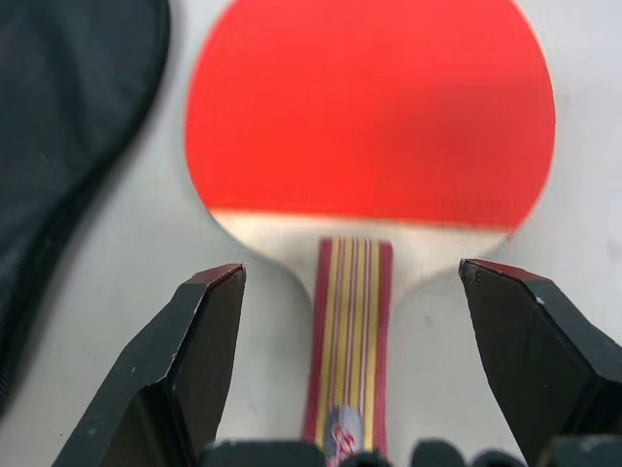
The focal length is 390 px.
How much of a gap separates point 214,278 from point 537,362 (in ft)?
0.22

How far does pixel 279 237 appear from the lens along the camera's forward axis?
151mm

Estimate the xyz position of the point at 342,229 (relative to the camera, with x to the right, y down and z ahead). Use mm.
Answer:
(14, -2, 149)

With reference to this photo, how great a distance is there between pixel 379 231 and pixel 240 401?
8.3 centimetres

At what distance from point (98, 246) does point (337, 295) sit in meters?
0.10

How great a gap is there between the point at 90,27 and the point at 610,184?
0.799ft

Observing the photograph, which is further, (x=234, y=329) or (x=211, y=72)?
(x=211, y=72)

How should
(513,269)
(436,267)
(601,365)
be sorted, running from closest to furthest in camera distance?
1. (601,365)
2. (513,269)
3. (436,267)

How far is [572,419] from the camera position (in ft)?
0.21

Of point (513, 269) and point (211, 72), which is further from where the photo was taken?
point (211, 72)

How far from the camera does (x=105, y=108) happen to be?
17.1 centimetres

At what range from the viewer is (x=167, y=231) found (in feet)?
0.54

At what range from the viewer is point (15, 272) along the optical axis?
0.15 metres

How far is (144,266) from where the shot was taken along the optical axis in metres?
0.16

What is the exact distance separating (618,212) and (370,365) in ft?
0.39

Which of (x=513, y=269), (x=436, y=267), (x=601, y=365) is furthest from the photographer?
(x=436, y=267)

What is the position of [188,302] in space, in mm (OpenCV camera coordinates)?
(-22, 13, 73)

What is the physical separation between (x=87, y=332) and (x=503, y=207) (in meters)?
0.17

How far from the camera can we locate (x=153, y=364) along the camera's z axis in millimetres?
61

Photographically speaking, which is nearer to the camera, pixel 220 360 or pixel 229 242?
pixel 220 360

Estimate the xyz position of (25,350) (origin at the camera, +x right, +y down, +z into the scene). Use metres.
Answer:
(-0.113, 0.047, 0.153)

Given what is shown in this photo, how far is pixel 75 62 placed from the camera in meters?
0.18

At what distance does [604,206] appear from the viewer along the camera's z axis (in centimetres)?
15.4
